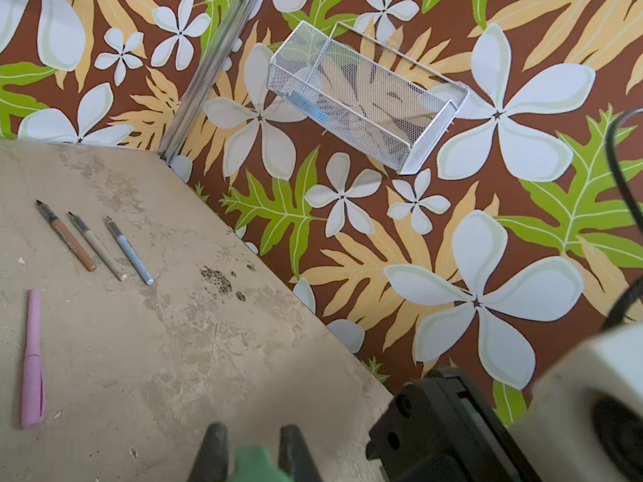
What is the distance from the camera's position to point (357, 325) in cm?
77.9

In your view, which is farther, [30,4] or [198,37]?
[198,37]

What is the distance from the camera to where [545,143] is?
64.1 cm

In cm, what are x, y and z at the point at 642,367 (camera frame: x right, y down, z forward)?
(5.4, 2.0, 8.0)

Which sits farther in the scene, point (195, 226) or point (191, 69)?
point (191, 69)

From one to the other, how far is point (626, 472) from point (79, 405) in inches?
14.26

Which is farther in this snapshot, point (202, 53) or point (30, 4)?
point (202, 53)

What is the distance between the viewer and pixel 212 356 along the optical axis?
47.0 cm

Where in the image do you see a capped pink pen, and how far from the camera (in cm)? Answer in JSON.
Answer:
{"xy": [33, 359], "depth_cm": 30.4}

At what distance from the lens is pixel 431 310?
28.64 inches

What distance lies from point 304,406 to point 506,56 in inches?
21.88

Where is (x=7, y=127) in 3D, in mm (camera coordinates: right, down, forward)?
(-482, -164, 530)

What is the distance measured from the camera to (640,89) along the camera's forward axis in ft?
1.96

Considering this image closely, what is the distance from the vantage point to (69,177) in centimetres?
53.3

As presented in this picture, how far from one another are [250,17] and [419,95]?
374 mm

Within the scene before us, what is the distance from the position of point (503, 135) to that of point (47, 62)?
69.7 centimetres

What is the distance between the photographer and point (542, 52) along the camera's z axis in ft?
2.06

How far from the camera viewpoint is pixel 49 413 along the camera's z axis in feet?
0.96
